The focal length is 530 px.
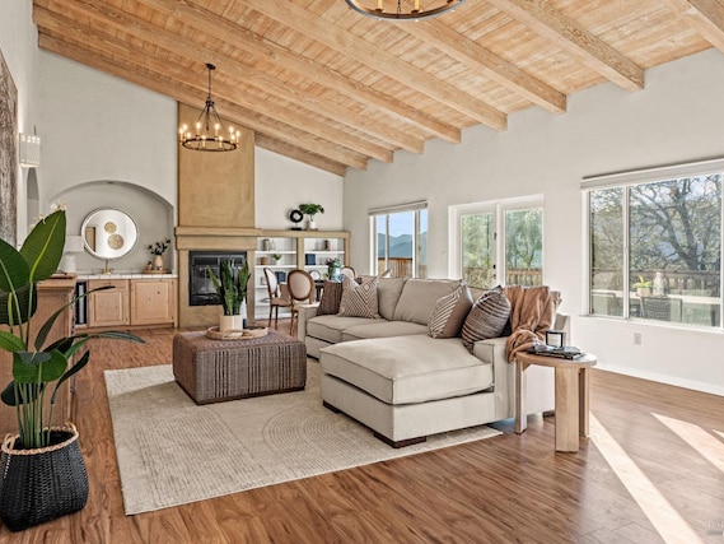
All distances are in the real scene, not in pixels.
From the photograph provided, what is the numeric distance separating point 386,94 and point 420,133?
1.37 metres

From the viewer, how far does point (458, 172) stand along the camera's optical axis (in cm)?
731

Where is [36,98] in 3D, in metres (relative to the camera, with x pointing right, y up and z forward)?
(-4.08, 2.17, 6.54)

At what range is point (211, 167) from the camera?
8581 mm

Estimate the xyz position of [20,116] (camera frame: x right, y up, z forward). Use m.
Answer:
(-3.11, 1.42, 4.76)

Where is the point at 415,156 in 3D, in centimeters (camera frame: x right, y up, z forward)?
(82, 177, 820)

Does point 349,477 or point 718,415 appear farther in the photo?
point 718,415

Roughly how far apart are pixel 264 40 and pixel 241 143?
10.7ft

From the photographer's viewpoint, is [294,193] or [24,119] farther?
[294,193]

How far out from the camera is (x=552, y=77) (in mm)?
5417

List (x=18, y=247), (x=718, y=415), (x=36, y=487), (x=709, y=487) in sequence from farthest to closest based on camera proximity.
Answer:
(x=18, y=247) → (x=718, y=415) → (x=709, y=487) → (x=36, y=487)

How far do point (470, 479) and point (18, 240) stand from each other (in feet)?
14.2

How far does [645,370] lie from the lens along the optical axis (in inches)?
195

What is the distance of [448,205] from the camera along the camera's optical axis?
752 cm

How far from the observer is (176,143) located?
8.33 metres

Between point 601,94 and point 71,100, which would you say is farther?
point 71,100

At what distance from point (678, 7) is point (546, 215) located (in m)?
2.60

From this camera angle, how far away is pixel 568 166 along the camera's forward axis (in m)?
5.75

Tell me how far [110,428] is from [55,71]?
246 inches

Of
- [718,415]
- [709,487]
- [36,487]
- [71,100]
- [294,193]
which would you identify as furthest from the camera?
[294,193]

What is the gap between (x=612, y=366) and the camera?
17.3 ft

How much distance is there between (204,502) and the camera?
239 cm

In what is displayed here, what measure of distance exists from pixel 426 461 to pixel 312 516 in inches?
32.7
